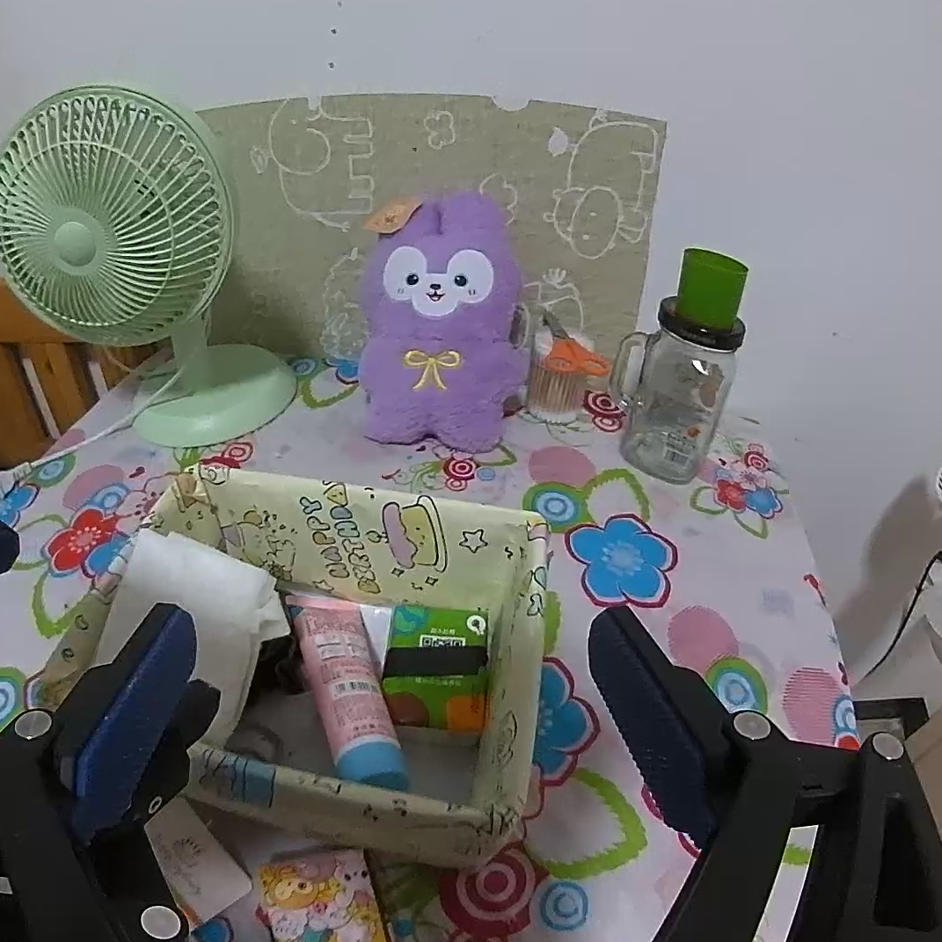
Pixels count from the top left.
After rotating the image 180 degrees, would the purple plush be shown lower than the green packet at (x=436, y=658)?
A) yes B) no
A
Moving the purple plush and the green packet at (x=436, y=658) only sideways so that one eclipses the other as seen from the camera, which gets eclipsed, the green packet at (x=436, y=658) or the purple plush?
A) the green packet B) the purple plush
B
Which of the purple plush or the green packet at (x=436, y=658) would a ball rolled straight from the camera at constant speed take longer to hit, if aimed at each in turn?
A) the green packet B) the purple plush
B
